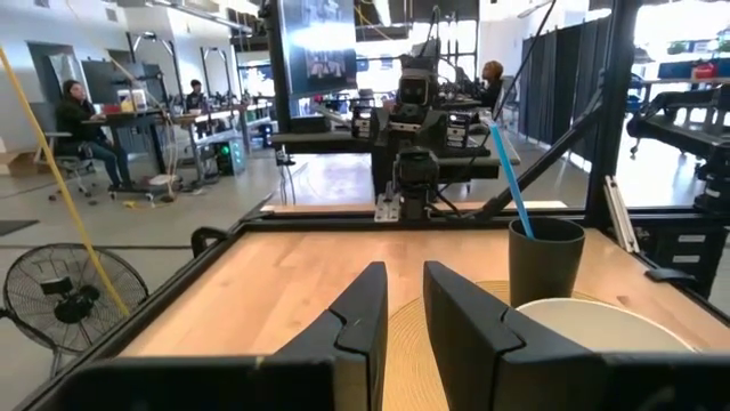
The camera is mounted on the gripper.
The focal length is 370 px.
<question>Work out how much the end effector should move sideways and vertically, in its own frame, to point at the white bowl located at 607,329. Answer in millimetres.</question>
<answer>It's 223 mm to the right and 176 mm down in the gripper's frame.</answer>
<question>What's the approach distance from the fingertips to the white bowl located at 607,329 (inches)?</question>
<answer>Looks like 7.9 in.</answer>
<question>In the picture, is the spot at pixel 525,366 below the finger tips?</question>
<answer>Yes.</answer>
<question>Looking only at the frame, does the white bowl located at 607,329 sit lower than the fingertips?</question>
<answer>Yes.</answer>
